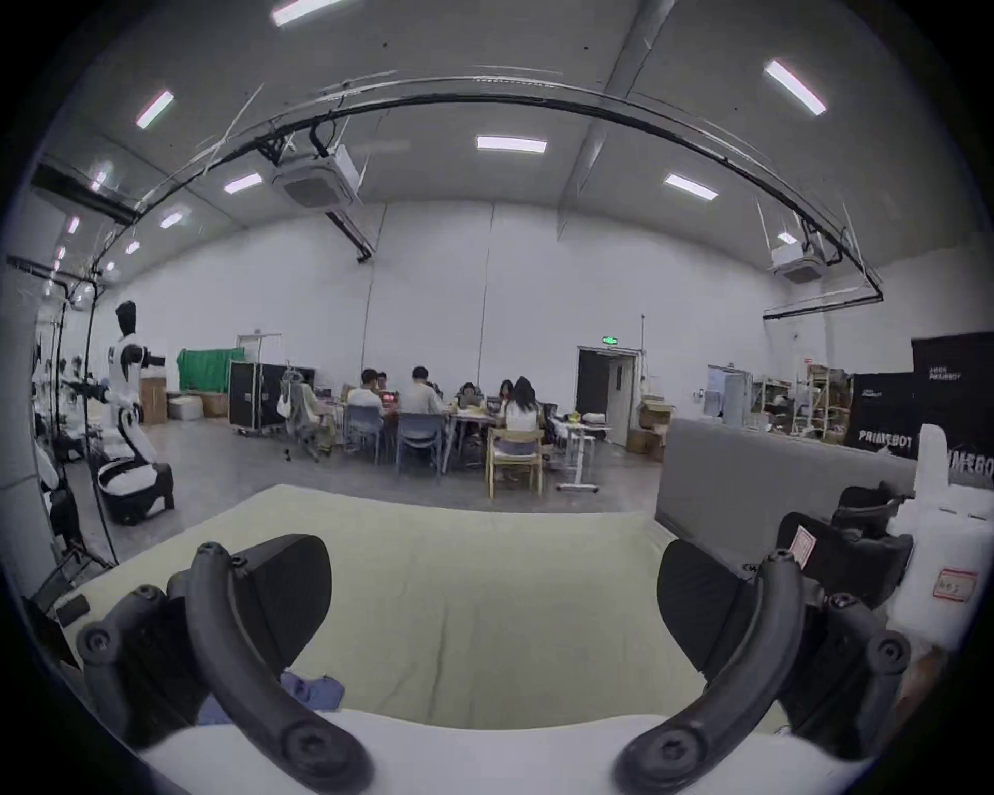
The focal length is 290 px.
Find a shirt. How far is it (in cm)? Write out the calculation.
Location: (419, 398)
Opposite edges: (398, 397), (438, 397)
Size in pixels = 438 - 398 = 40 px
Physical size ≈ 46.2 cm
Depth = focal length * physical size / size in pixels = 290 * 46.2 / 40 = 334.9 cm
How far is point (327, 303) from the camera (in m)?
5.901
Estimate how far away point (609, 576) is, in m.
0.818
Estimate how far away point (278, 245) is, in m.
5.753
